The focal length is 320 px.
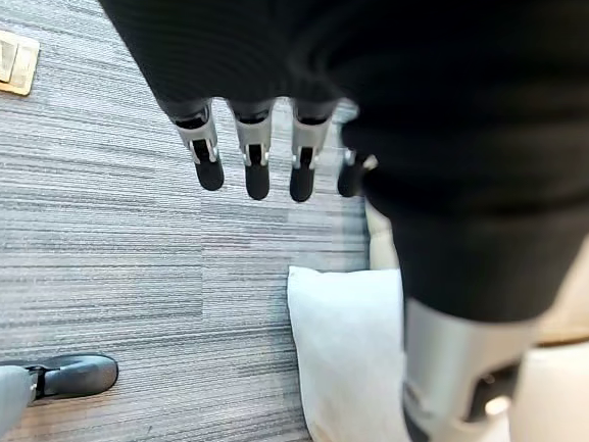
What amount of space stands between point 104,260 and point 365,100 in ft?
2.140

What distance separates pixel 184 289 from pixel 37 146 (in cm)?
36.1

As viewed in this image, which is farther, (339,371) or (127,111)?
(127,111)

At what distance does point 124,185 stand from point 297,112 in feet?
1.995

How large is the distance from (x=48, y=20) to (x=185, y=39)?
32.08 inches

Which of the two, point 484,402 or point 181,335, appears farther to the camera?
point 181,335

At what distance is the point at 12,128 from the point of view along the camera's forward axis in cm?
59.4

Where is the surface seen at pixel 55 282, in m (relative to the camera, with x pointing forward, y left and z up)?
(0.559, 0.409, -0.106)

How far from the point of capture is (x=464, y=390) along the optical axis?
0.065 meters

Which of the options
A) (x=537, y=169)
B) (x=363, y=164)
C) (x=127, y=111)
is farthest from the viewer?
(x=127, y=111)

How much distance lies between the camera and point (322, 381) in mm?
576

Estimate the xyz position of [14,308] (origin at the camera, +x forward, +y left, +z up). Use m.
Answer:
(0.527, 0.454, -0.144)

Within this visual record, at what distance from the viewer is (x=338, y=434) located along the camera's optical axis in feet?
1.777

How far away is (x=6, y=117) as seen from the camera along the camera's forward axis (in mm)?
594

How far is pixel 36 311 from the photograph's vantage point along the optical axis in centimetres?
53.8

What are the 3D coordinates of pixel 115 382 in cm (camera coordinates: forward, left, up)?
(53.5, 30.2, -27.4)

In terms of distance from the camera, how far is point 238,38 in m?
0.072

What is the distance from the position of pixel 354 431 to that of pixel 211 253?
1.396 ft

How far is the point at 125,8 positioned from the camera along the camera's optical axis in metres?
0.070

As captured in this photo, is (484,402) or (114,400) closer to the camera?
(484,402)

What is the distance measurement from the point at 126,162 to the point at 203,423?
525 mm

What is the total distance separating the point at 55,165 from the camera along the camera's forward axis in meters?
0.605

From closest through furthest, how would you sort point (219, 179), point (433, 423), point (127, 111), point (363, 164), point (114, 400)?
point (433, 423), point (363, 164), point (219, 179), point (114, 400), point (127, 111)
